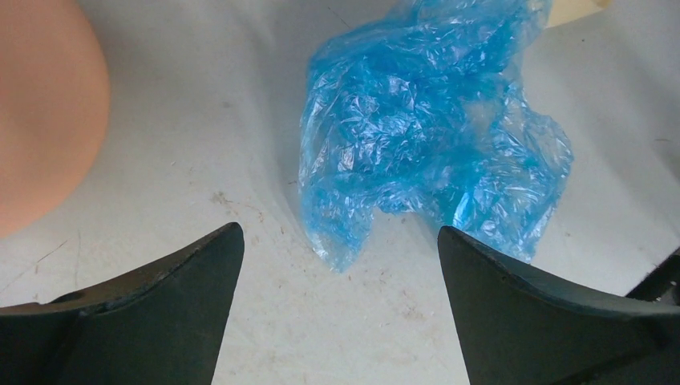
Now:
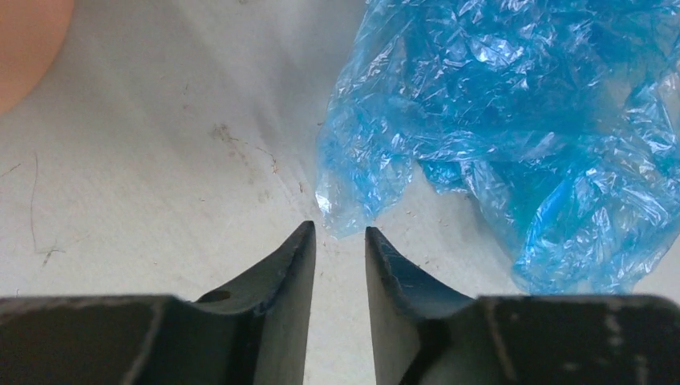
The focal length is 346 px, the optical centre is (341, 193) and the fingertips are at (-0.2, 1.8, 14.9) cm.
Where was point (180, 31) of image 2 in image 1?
[183, 130]
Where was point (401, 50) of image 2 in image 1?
[333, 143]
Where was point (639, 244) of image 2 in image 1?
[529, 219]
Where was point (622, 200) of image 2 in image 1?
[508, 195]
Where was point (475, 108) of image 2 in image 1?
[393, 163]
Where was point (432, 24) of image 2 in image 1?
[347, 123]
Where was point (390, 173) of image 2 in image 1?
[357, 217]
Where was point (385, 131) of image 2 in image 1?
[338, 197]
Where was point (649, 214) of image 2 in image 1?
[529, 198]
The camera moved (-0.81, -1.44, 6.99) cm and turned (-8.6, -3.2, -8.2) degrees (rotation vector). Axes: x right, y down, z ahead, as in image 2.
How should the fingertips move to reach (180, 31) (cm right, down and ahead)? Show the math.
Same point in image 1: (183, 130)
Lens distortion: small
Corrected for the turn = (183, 130) rotated by (8.6, 3.2, 8.2) degrees = (214, 55)
Disparity in x = 214 - 180 = 34 px
Pixels from centre = 214 - 341 = -127 px
Depth = (focal length * move right - pixels from centre * move ahead) / disparity = (346 * (-0.81) - (-127) * 6.99) / 34 = (-280.26 - (-887.73)) / 34 = 607.47 / 34 = 17.9 cm
Right of the camera ~ -8.5 cm
Down from the camera ~ -8.5 cm
Offset = (right, down, depth) - fingertips = (-8.5, -8.5, 17.9) - (-0.2, 1.8, 14.9) = (-8.3, -10.3, 3.0) cm
Between the fingers? no
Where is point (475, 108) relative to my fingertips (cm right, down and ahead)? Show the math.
Same point in image 1: (393, 163)
Lens distortion: small
Corrected for the turn = (393, 163) rotated by (8.6, 3.2, 8.2) degrees = (422, 119)
Disparity in x = 422 - 475 = -53 px
Pixels from centre = 422 - 341 = 81 px
Depth = (focal length * move right - pixels from centre * move ahead) / disparity = (346 * (-0.81) - 81 * 6.99) / (-53) = (-280.26 - 566.19) / (-53) = -846.45 / (-53) = 16.0 cm
Right of the camera = (x - centre x) * depth / focal length = (475 - 341) * 16.0 / 346 = 6.2 cm
Down from the camera = (y - centre y) * depth / focal length = (108 - 193) * 16.0 / 346 = -3.9 cm
Offset = (right, down, depth) - fingertips = (6.2, -3.9, 16.0) - (-0.2, 1.8, 14.9) = (6.4, -5.7, 1.1) cm
Between the fingers? no
